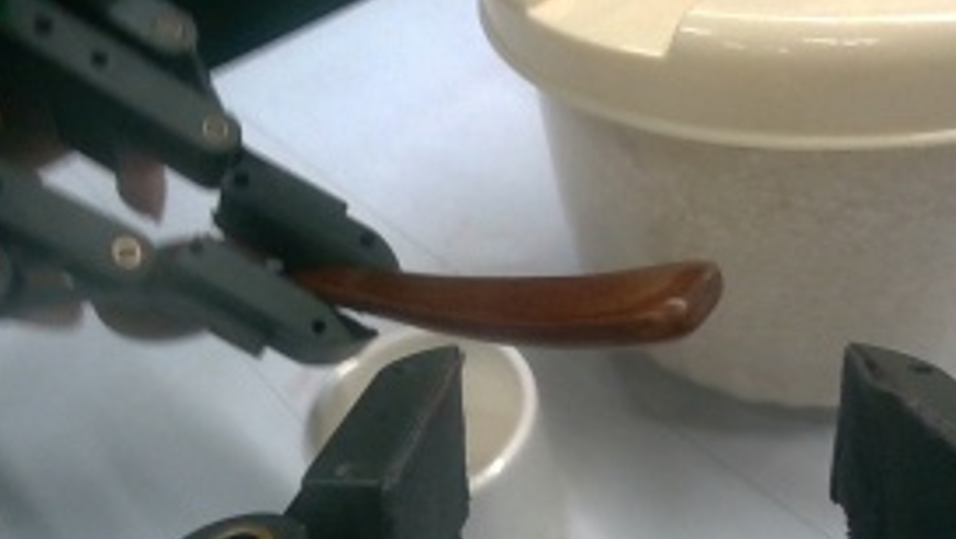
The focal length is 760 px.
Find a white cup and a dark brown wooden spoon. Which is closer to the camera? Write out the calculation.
White cup: at (520, 509), depth ≈ 20.3 cm
Dark brown wooden spoon: at (632, 306), depth ≈ 9.4 cm
Depths: 9.4 < 20.3
Answer: dark brown wooden spoon
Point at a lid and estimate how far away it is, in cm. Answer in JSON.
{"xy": [933, 61], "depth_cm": 14.4}
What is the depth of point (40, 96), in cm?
15.4
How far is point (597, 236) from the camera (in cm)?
23.9
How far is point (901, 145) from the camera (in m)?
0.15
